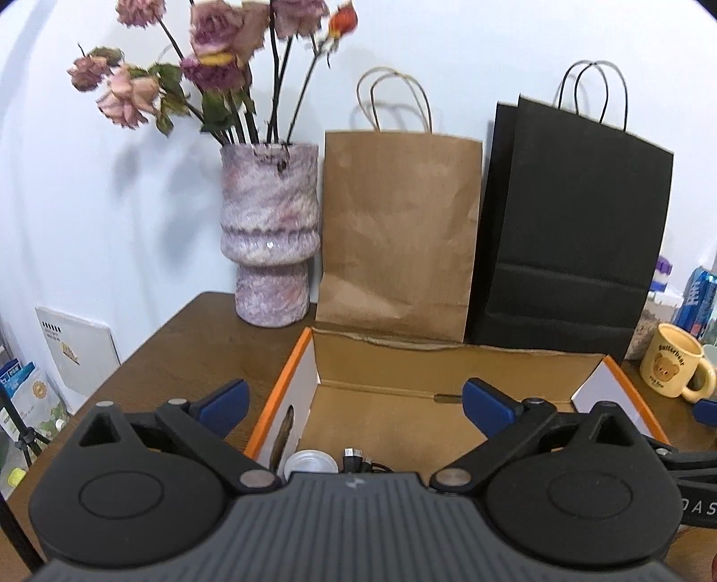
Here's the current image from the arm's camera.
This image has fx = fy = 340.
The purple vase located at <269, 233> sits 38 centimeters from the camera.
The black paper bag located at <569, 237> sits 34 centimeters from the camera.
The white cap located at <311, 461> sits 24 centimeters from the camera.
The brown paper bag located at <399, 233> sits 41 centimeters from the camera.
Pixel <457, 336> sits 44 centimeters from the camera.
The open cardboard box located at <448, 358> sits 31 centimeters from the camera.
